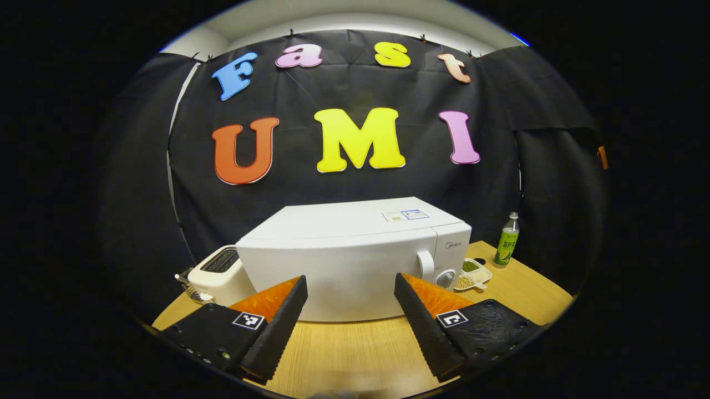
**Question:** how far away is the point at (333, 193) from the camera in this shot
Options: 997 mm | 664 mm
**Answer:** 664 mm

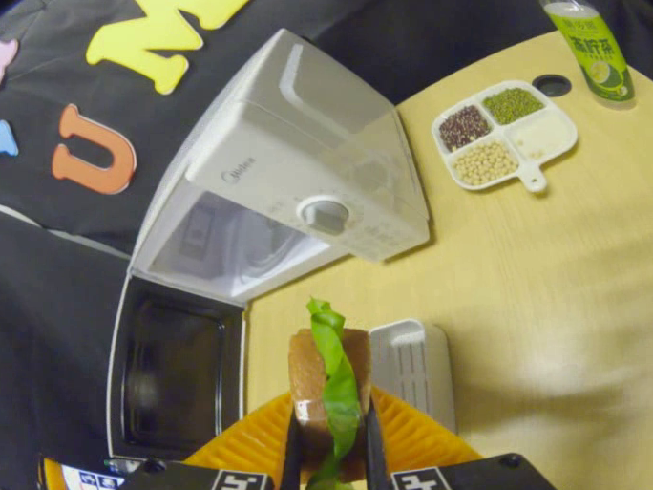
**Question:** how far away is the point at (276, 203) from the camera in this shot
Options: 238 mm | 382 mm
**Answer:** 238 mm

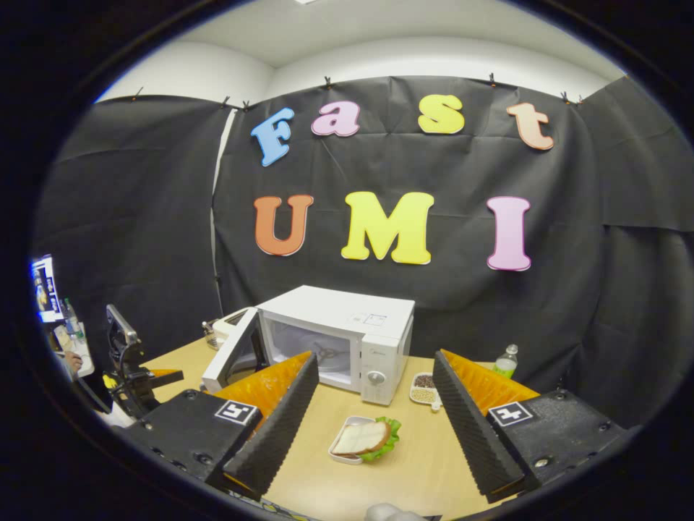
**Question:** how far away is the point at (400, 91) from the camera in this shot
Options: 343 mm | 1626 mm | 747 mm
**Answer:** 747 mm

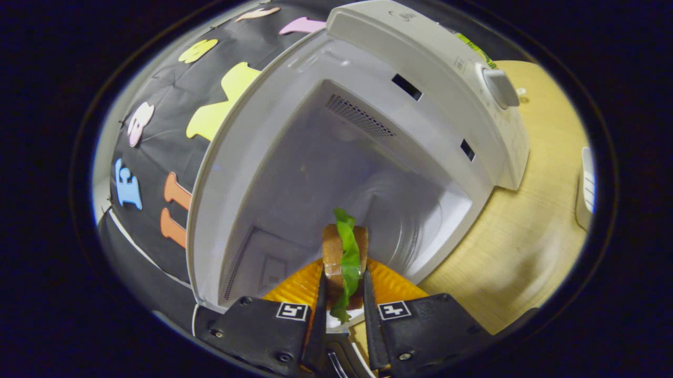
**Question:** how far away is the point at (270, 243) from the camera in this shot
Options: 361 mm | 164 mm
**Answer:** 361 mm

